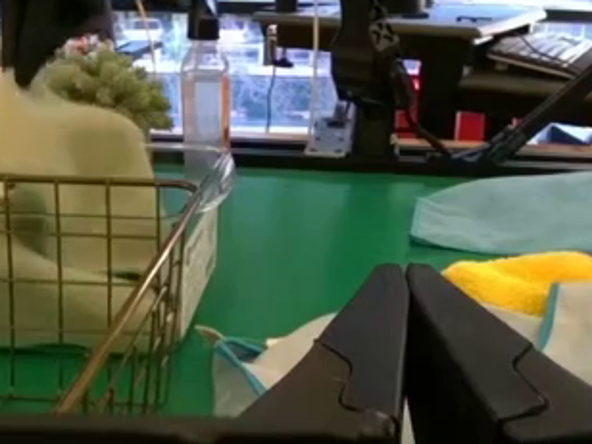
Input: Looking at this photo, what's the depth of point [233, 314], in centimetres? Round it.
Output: Measured from the camera, point [233, 314] is 45 centimetres away.
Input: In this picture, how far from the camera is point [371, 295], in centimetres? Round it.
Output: The range from the camera to point [371, 295] is 9 centimetres.
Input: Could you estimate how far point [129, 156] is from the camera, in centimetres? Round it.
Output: In this image, the depth of point [129, 156] is roughly 41 centimetres.
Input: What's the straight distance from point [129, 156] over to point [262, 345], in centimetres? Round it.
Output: A string stretched from point [129, 156] to point [262, 345] would measure 15 centimetres.
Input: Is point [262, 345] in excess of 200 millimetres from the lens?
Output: yep
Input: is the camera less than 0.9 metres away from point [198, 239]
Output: yep
